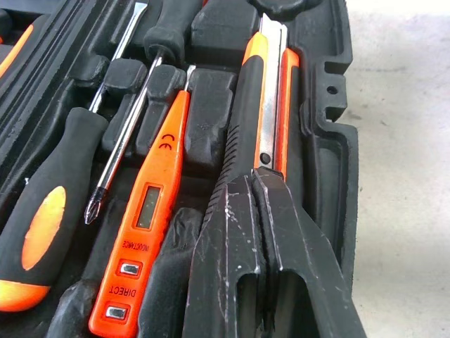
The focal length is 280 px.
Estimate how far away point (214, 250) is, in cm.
6.0
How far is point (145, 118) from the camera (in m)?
0.13
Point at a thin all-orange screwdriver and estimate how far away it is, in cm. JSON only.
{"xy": [144, 219], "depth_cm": 10.7}
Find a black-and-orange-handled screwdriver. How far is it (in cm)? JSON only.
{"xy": [42, 219], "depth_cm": 10.5}
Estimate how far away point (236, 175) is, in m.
0.11
